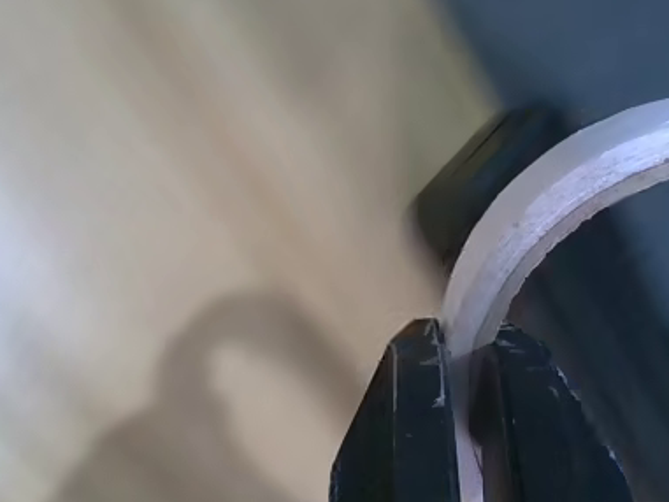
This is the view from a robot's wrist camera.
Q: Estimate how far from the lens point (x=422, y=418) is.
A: Around 3.6 in
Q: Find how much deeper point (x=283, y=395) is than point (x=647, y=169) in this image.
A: Around 4.4 in
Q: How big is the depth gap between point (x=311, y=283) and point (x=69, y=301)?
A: Around 1.6 in
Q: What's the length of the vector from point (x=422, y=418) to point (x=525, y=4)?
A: Around 8.1 in
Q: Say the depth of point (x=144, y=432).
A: Around 7.0 in
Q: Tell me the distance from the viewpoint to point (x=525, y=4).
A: Around 10.0 in
